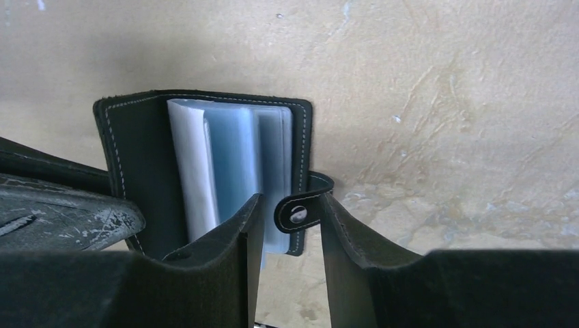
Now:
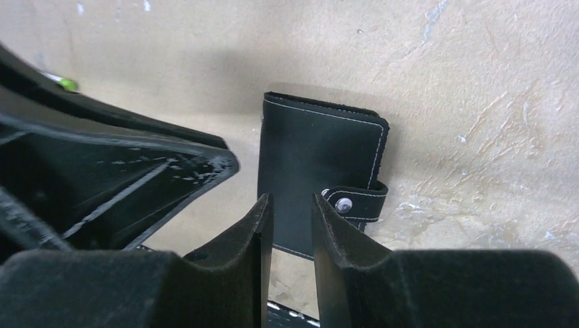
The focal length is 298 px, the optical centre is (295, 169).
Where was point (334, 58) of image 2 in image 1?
[257, 47]
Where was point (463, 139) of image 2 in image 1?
[398, 119]
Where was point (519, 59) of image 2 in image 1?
[439, 32]
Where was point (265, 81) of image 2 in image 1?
[188, 79]
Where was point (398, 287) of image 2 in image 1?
on the gripper
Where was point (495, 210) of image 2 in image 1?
[438, 188]
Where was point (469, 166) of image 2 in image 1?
[407, 146]
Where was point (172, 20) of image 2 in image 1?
[74, 18]
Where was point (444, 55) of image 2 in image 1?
[367, 33]
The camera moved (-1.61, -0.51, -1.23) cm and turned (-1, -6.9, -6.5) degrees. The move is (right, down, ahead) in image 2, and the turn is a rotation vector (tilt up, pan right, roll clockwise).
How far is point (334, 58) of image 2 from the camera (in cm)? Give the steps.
Same point in image 1: (257, 47)
Lens distortion: small
Corrected for the turn = (257, 47) rotated by (1, 6.9, 6.5) degrees = (307, 40)
Shift in x = 307 - 334 = -27 px
Pixels from centre = 307 - 295 = 12 px
Depth = (focal length × move right - pixels from centre × move ahead) / shift = (298 × (-1.61) - 12 × (-1.23)) / (-27) = (-479.78 - (-14.76)) / (-27) = -465.02 / (-27) = 17.2 cm
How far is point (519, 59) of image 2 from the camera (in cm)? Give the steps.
Same point in image 1: (439, 32)
Lens distortion: small
Corrected for the turn = (439, 32) rotated by (1, 6.9, 6.5) degrees = (504, 36)
Shift in y = 36 - 59 = -23 px
Pixels from centre = 36 - 169 = -133 px
Depth = (focal length × move down - pixels from centre × move ahead) / shift = (298 × (-0.51) - (-133) × (-1.23)) / (-23) = (-151.98 - 163.59) / (-23) = -315.57 / (-23) = 13.7 cm
